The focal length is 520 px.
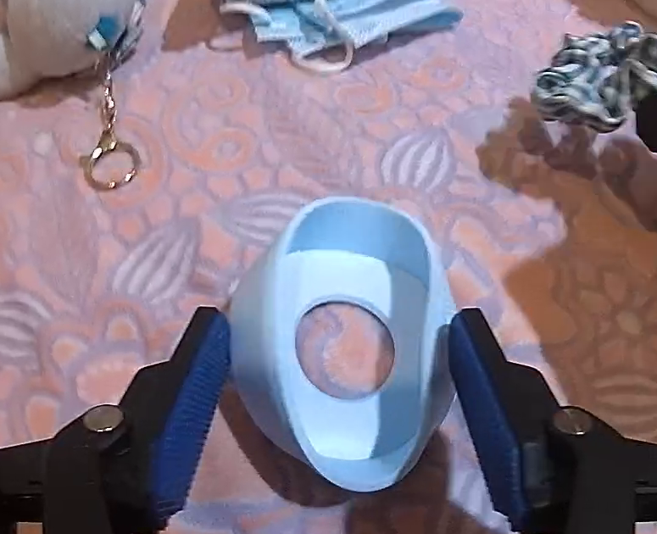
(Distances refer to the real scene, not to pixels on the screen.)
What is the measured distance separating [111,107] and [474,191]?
0.492 ft

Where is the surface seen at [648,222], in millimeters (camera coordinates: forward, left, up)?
(164, -117, 12)

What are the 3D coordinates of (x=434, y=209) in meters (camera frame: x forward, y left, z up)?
(0.169, -0.035, 0.019)

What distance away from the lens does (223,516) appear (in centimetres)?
11.8

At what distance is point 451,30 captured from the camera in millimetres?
227

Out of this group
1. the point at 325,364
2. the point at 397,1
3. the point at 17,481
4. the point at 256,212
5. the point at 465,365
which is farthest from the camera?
the point at 397,1

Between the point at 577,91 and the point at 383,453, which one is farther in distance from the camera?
the point at 577,91

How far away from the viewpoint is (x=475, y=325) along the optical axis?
0.113 m

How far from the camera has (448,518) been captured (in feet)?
0.382

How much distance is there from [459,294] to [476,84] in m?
0.103

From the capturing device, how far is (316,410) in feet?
0.424

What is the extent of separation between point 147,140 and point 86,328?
81 millimetres

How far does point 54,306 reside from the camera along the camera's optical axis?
150mm

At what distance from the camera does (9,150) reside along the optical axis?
7.42 inches

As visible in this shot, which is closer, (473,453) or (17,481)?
(17,481)

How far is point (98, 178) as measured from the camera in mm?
179

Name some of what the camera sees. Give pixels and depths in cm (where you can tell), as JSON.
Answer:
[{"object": "soft light-blue ring", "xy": [342, 365]}, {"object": "keychain clasp", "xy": [108, 160], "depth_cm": 18.4}]

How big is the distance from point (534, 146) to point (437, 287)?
3.42 inches
